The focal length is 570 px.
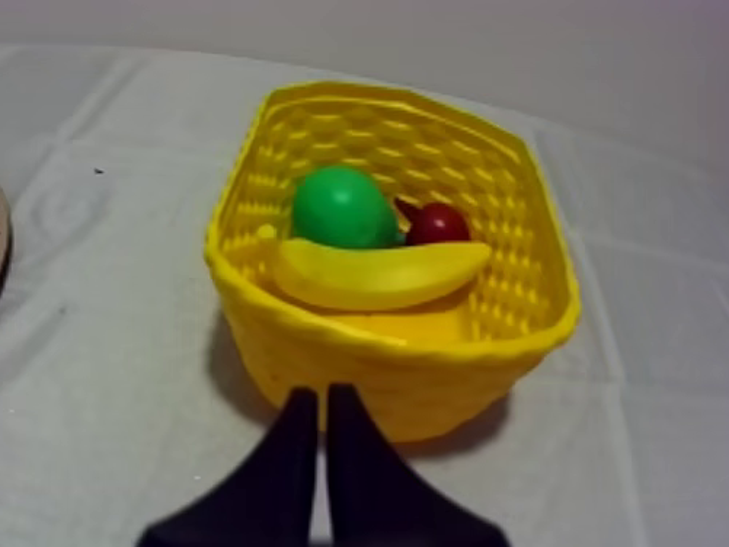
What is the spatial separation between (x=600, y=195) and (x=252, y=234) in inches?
15.47

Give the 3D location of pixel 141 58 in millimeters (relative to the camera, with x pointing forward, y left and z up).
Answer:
(573, 251, 244)

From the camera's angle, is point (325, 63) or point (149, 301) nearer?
point (149, 301)

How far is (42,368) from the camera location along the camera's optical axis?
0.286 m

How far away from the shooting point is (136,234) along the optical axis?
377 mm

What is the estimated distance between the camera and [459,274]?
0.360m

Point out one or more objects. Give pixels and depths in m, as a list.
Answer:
- green rounded toy fruit [342,207]: 0.355 m
- small red fruit [437,221]: 0.388 m
- yellow toy banana [379,271]: 0.353 m

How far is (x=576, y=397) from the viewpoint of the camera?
35.1cm

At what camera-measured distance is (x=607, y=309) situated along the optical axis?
16.60 inches

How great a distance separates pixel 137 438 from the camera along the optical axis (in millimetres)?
272

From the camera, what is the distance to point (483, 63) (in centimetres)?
61.9

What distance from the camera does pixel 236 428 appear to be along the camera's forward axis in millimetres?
291

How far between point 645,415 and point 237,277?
0.960 feet

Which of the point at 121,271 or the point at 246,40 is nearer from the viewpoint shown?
the point at 121,271

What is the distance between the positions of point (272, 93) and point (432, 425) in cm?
21.7

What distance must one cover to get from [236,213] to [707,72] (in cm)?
63.7

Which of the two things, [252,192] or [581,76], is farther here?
[581,76]

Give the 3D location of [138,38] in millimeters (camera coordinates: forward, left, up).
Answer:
(597, 268, 282)
